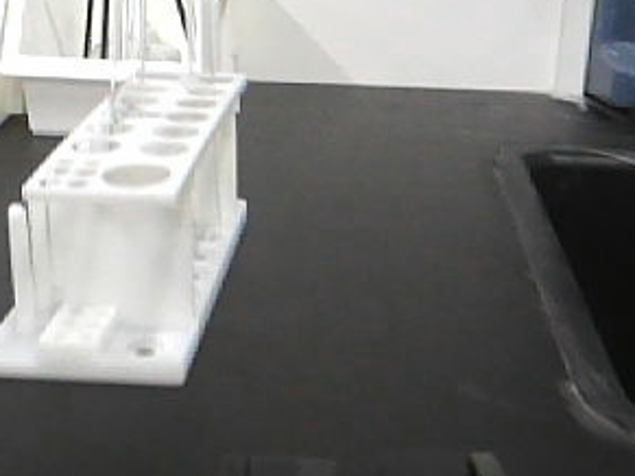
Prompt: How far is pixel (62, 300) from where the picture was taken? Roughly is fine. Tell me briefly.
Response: Roughly 532 millimetres from the viewpoint.

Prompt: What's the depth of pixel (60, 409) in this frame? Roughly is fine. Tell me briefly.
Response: Looks like 489 millimetres.

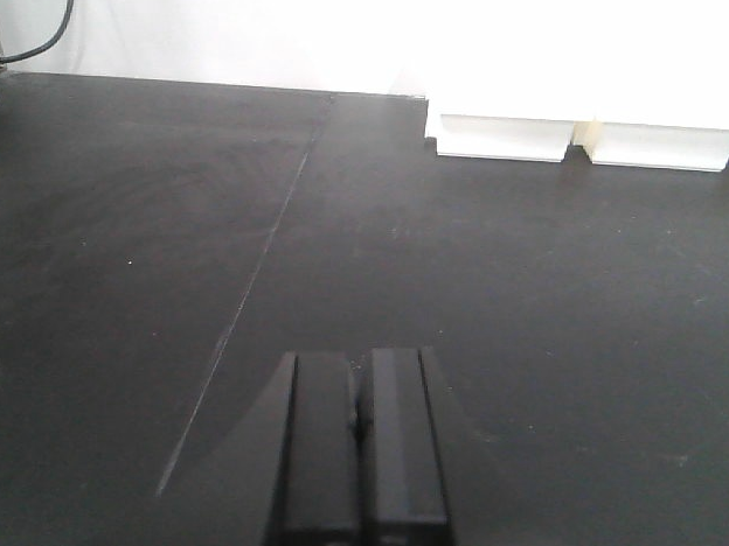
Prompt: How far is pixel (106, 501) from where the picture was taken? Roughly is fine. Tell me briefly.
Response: Roughly 263 millimetres from the viewpoint.

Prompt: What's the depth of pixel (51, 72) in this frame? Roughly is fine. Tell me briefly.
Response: Looks like 795 millimetres.

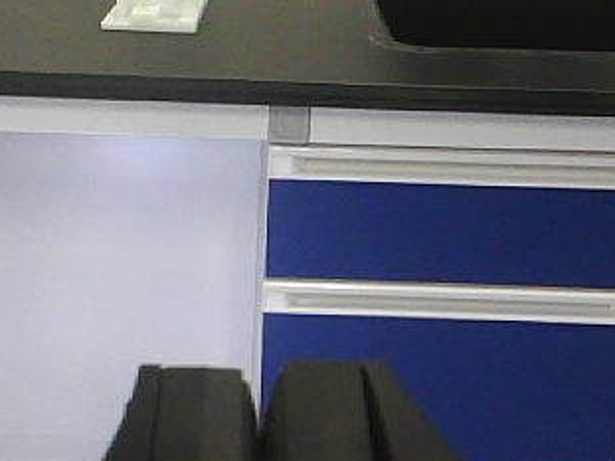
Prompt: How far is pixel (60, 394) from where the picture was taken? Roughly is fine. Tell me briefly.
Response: Roughly 1419 millimetres from the viewpoint.

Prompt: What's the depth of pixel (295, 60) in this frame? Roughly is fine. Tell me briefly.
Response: Looks like 937 millimetres.

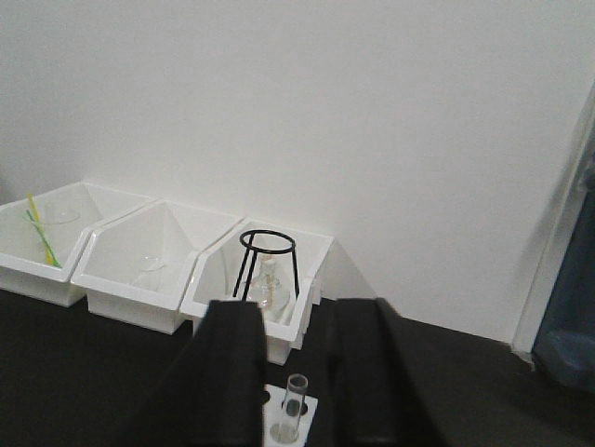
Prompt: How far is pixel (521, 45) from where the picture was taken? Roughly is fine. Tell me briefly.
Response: Roughly 634 millimetres from the viewpoint.

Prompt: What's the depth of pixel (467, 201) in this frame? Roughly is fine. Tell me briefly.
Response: Looks like 702 millimetres.

